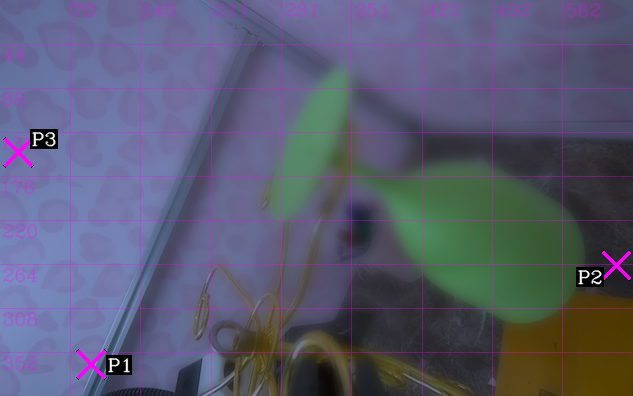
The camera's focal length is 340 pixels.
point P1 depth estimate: 67.8 cm
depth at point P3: 57.9 cm
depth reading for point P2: 32.3 cm
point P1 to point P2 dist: 84.1 cm
